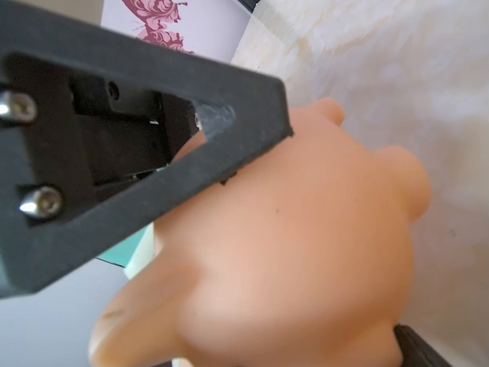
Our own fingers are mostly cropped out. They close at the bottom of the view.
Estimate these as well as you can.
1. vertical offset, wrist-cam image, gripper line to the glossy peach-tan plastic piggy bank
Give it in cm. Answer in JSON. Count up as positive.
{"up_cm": 4.3}
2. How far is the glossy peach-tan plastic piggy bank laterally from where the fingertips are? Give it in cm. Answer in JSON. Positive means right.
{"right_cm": -1.0}
